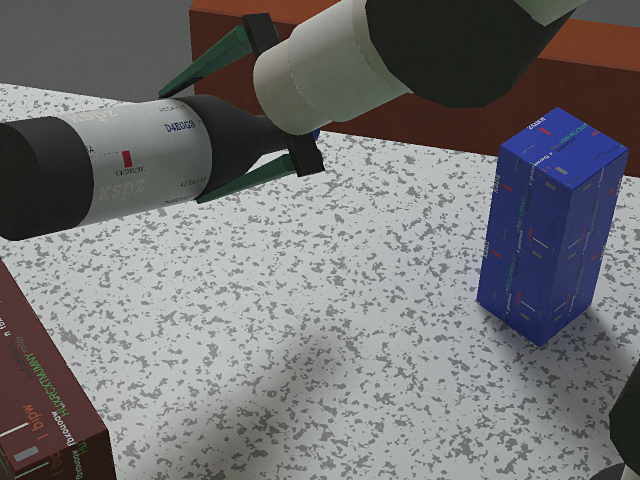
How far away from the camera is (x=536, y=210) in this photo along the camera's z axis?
970 mm

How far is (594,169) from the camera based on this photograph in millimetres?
945

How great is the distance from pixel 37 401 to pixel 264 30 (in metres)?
0.32

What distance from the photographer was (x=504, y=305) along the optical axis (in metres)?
1.06

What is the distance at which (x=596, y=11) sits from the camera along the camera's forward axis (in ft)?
9.01

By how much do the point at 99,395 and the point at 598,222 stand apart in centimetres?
42.2

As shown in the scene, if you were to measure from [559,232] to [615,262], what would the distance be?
18.6cm

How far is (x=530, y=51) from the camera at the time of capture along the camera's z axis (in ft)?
2.25

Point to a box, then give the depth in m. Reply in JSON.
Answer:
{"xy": [549, 224], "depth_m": 0.966}

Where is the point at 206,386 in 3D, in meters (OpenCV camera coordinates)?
(-0.092, 0.119, 1.019)

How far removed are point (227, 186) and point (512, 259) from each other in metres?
0.27

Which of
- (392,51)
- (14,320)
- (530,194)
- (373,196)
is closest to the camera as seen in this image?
(14,320)

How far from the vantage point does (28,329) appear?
675 millimetres

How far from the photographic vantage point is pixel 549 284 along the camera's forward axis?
100.2cm

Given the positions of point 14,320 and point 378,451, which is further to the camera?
point 378,451

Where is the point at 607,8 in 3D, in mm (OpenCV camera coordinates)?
(629, -507, 2755)

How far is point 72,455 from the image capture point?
24.65 inches

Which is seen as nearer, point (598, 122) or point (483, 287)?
point (483, 287)
